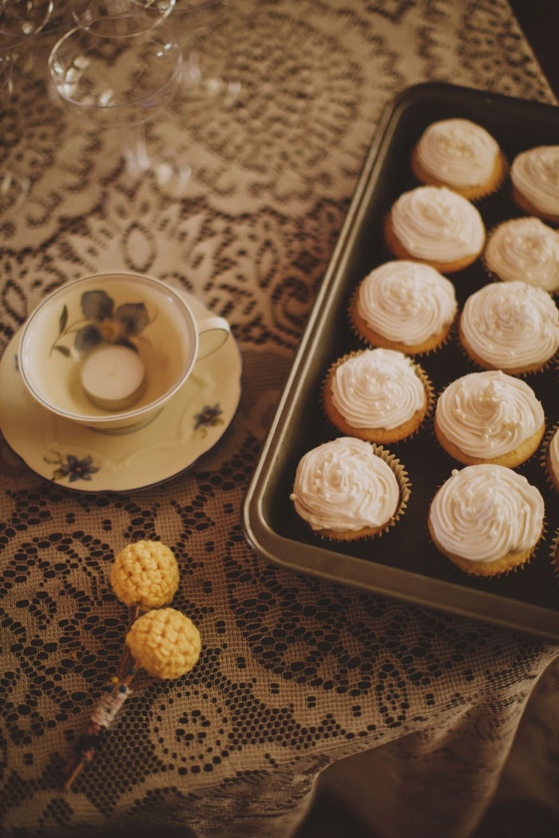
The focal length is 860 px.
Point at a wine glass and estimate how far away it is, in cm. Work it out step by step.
Location: (122, 91)
Opposite edges: (79, 28), (183, 190)
Span in the image = sqrt((183 - 79)^2 + (190 - 28)^2) = 193 px
Real span: about 13.2 cm
Depth = focal length * real span / span in the image = 860 * 13.2 / 193 = 58.8 cm
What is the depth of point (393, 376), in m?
0.502
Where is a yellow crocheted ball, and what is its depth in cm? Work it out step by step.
Location: (164, 642)
Opposite edges: (132, 626), (197, 658)
Span in the image = sqrt((197 - 132)^2 + (658 - 626)^2) = 72 px
Real span: about 3.5 cm
Depth = focal length * real span / span in the image = 860 * 3.5 / 72 = 41.8 cm
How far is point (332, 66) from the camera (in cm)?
66.3
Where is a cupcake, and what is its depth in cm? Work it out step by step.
Location: (486, 519)
Opposite edges: (427, 517), (543, 521)
Span in the image = sqrt((543 - 427)^2 + (521 - 517)^2) = 116 px
Real span: about 6.1 cm
Depth = focal length * real span / span in the image = 860 * 6.1 / 116 = 45.2 cm
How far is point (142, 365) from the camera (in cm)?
50.7
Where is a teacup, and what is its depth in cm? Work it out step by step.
Location: (113, 348)
Opposite edges: (19, 368), (227, 324)
Span in the image = sqrt((227 - 19)^2 + (368 - 324)^2) = 213 px
Real span: about 12.3 cm
Depth = focal length * real span / span in the image = 860 * 12.3 / 213 = 49.7 cm
